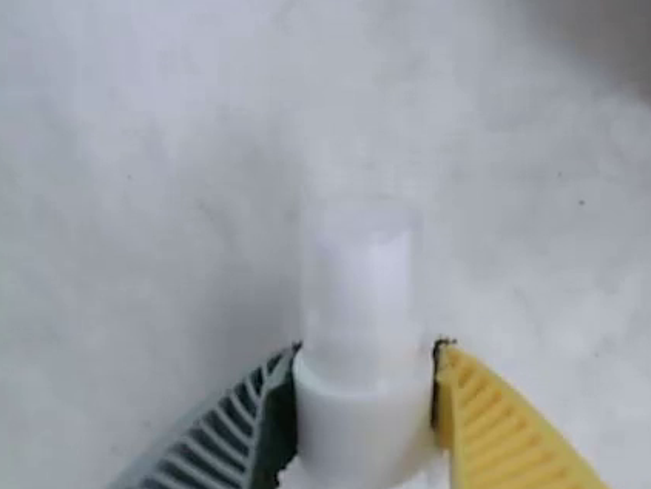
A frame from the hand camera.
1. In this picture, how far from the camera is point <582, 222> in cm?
roughly 14.5 centimeters
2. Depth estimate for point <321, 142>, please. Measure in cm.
roughly 15.5 centimeters
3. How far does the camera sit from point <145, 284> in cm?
roughly 16.2 centimeters
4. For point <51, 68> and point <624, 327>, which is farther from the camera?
point <51, 68>
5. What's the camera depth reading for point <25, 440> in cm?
roughly 16.4 centimeters
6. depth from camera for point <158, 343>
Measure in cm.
roughly 16.2 centimeters
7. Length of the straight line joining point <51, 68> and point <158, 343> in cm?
roughly 6.7 centimeters
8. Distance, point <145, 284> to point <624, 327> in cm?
roughly 10.6 centimeters
